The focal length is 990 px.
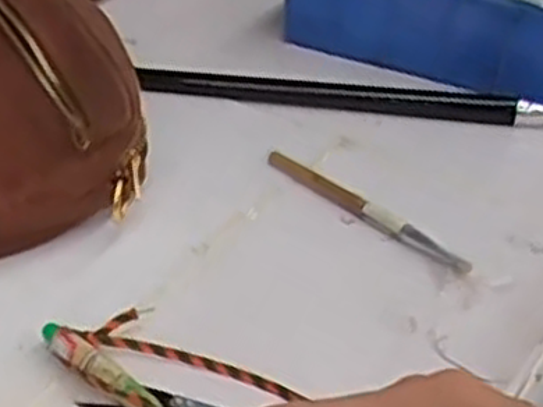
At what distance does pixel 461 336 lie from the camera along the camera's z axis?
0.441 metres

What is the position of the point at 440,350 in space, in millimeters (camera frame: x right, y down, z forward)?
(73, 64, 437)

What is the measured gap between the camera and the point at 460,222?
1.642ft

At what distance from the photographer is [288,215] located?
1.677 ft

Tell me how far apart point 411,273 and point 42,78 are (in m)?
0.205

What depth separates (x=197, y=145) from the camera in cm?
54.8

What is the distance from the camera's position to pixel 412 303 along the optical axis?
1.494ft

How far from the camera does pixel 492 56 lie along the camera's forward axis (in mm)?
620

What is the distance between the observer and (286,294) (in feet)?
1.529

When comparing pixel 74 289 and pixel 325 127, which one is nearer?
pixel 74 289

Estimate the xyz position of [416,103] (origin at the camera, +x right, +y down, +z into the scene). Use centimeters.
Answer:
(8.4, -5.8, 58.9)

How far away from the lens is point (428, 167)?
0.545m

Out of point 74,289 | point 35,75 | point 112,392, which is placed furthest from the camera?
point 35,75

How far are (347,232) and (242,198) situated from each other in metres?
0.057

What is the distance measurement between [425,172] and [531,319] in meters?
0.120

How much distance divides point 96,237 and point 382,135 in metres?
0.186

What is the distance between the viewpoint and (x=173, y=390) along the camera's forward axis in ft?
1.311

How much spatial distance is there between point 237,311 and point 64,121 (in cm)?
12.5

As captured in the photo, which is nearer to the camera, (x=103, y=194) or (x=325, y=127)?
(x=103, y=194)

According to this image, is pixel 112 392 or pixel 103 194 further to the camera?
pixel 103 194

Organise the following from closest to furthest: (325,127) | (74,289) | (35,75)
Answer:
(74,289)
(35,75)
(325,127)

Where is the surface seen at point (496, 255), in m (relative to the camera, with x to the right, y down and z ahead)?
(0.106, 0.025, 0.482)

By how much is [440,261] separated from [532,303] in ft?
0.148
